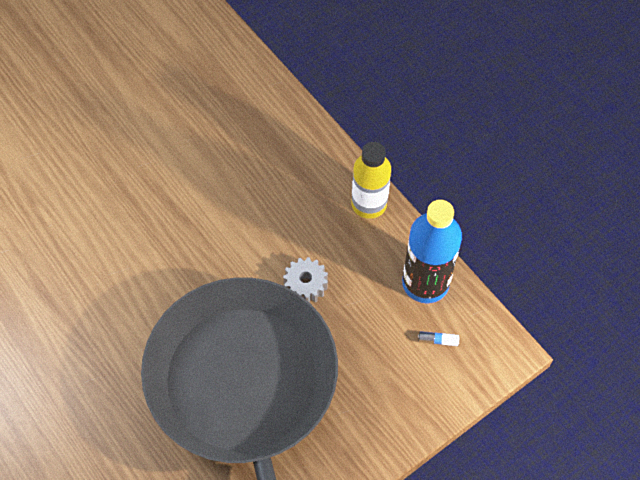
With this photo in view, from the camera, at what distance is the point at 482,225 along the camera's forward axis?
2522 millimetres

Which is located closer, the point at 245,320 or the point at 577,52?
the point at 245,320

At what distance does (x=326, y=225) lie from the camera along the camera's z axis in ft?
4.834

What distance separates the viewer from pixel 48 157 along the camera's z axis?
1520 mm

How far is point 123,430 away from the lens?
4.404 feet

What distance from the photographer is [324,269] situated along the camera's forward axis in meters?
1.428

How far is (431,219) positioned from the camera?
1261 mm

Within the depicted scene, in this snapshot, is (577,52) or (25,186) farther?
(577,52)

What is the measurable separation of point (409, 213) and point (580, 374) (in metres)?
1.032

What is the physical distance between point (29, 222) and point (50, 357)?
0.656 ft

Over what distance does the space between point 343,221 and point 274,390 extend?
256mm

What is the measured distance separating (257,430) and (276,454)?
6.4cm

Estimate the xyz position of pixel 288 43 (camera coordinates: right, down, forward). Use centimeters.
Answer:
(-7.9, -49.5, 275.6)

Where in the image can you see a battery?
(438,338)

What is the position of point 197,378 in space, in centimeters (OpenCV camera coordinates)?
(-15.3, 17.3, 136.9)

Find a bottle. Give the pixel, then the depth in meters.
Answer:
[371,181], 1.394 meters

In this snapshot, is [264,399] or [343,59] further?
[343,59]

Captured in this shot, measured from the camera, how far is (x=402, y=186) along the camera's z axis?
2.568 metres

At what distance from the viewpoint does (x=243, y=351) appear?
4.547 feet
